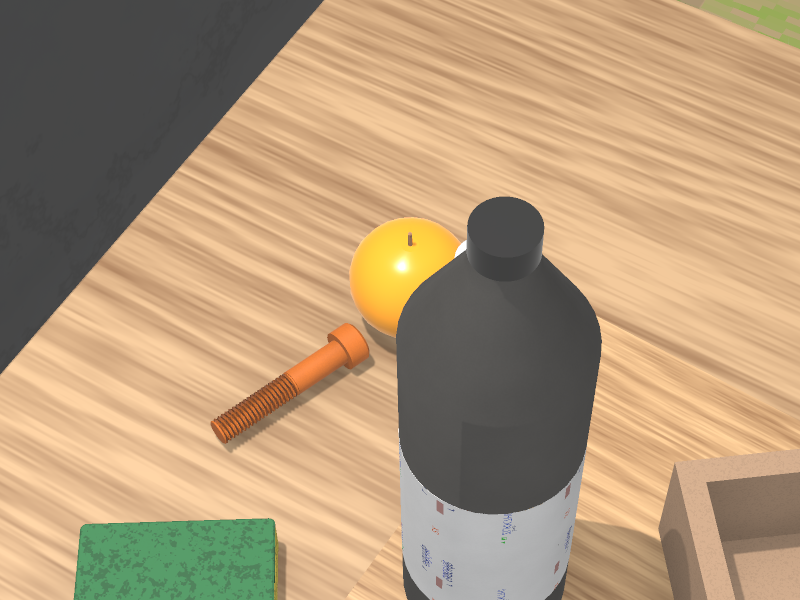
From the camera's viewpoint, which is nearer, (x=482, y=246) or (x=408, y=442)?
(x=482, y=246)

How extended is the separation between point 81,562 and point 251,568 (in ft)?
0.298

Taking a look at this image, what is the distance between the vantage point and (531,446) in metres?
0.698

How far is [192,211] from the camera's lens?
3.428 feet

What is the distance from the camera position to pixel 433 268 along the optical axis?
939mm

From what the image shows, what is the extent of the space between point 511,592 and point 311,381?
0.656 feet

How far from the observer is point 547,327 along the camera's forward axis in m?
0.666

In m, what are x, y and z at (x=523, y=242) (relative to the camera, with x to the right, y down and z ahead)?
(0.048, -0.022, 0.637)

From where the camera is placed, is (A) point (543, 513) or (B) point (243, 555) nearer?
(A) point (543, 513)

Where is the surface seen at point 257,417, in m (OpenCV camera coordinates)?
(-0.082, 0.067, 0.943)

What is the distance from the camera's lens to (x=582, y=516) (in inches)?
36.05

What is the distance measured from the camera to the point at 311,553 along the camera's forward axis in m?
0.907

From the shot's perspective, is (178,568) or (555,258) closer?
(178,568)

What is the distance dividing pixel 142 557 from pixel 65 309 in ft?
0.633

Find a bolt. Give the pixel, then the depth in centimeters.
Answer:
[294,381], 94.9 centimeters

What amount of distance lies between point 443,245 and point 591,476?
156mm

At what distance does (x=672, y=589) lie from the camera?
88.8cm

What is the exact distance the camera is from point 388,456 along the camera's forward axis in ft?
3.089
